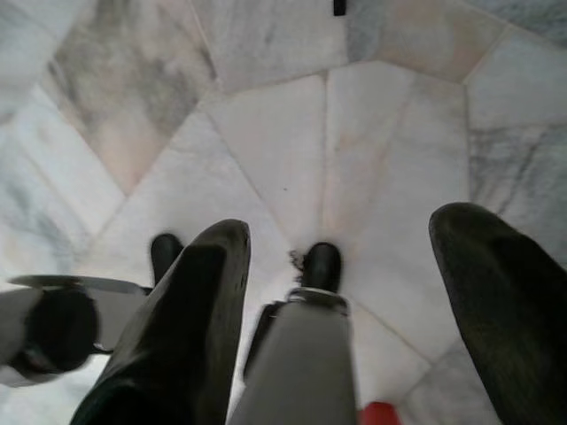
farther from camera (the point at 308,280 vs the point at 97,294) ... The point at 308,280.
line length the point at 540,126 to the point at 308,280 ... 18.5 inches.
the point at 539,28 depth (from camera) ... 23.3 inches.
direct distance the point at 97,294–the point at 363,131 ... 19.0 inches.
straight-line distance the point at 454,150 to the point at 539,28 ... 9.3 inches.
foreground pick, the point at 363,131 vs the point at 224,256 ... The point at 224,256.
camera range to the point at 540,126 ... 23.5 inches.
